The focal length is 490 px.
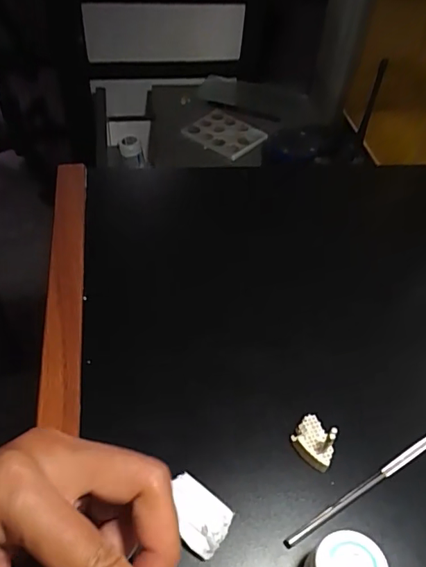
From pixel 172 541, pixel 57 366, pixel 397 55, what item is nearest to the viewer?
pixel 172 541

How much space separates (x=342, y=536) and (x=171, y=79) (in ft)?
3.253

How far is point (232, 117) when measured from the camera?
0.910 metres

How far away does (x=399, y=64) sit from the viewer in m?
0.801

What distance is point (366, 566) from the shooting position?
0.201 meters

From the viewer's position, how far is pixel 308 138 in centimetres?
83.9

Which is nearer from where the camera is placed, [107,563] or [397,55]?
[107,563]

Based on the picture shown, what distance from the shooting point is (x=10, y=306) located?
1220mm

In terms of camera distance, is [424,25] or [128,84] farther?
[128,84]

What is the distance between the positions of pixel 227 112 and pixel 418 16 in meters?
0.305

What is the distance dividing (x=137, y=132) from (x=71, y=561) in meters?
0.900

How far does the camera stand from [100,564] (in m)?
0.153

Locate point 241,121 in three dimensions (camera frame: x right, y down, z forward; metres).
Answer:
(0.046, -0.268, 0.906)

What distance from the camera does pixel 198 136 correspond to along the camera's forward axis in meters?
0.866

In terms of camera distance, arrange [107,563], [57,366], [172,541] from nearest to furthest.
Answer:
[107,563] < [172,541] < [57,366]

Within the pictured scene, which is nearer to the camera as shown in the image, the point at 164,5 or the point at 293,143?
the point at 293,143

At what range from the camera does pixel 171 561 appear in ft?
0.575

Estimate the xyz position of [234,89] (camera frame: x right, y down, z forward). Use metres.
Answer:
(0.038, -0.364, 1.036)

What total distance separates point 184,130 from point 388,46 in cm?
32.3

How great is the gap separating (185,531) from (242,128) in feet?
2.543

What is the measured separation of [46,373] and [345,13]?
801 millimetres

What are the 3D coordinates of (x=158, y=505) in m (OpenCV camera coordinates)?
(-0.021, 0.086, 0.178)

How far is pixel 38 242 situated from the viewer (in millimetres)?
1703
